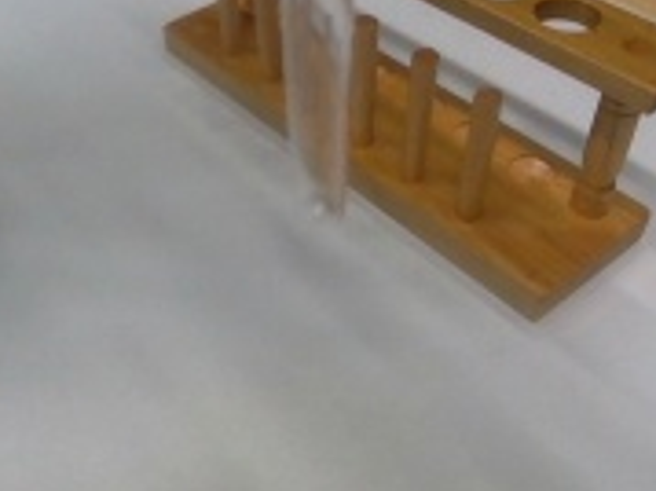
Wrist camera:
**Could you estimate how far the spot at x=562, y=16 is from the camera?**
Roughly 291 mm from the viewpoint.

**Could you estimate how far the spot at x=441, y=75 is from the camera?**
Roughly 408 mm from the viewpoint.

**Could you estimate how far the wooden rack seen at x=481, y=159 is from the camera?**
Roughly 288 mm from the viewpoint.

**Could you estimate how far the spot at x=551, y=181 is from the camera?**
Roughly 328 mm from the viewpoint.

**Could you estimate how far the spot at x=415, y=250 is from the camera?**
Roughly 321 mm from the viewpoint.

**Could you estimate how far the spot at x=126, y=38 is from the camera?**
Roughly 429 mm from the viewpoint.

